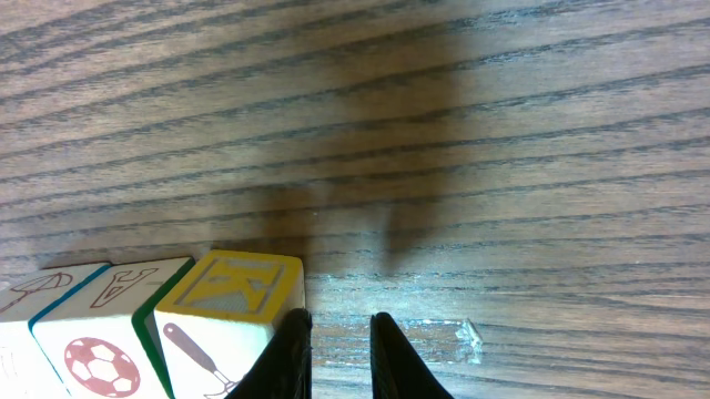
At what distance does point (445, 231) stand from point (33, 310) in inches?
4.53

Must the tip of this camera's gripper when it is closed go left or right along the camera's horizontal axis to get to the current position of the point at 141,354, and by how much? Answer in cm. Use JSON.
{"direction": "left", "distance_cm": 5.4}

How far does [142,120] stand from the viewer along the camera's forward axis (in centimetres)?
9.9

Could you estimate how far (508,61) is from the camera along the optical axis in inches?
3.22

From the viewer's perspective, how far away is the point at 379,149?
0.306 feet

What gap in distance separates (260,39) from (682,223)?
11.5cm

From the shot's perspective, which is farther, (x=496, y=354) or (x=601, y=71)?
(x=496, y=354)

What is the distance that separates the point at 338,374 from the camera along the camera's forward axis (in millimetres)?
125

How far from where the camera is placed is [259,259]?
0.349ft

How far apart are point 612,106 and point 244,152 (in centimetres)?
9.2

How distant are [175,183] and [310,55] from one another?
0.054m

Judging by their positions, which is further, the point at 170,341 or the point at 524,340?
the point at 524,340

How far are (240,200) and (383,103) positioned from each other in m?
0.049

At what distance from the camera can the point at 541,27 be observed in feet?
0.257

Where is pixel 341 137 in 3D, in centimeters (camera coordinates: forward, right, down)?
(9.4, -0.3, -1.6)

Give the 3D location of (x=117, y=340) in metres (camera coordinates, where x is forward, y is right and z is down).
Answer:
(0.091, -0.060, 0.037)

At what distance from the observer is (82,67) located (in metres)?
0.095

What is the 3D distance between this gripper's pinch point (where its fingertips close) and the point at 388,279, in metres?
0.020

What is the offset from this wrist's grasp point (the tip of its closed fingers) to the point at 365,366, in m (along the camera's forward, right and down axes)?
(0.028, 0.005, 0.023)

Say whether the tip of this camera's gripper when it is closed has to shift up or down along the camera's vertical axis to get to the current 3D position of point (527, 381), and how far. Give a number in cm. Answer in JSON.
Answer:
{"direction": "down", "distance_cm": 2.5}

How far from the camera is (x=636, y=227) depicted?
3.64 inches

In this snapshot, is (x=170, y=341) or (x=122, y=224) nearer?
(x=170, y=341)

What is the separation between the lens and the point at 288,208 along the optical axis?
0.103m

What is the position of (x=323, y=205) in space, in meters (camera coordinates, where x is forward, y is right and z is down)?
(0.101, -0.008, 0.002)

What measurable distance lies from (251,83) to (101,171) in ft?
0.183
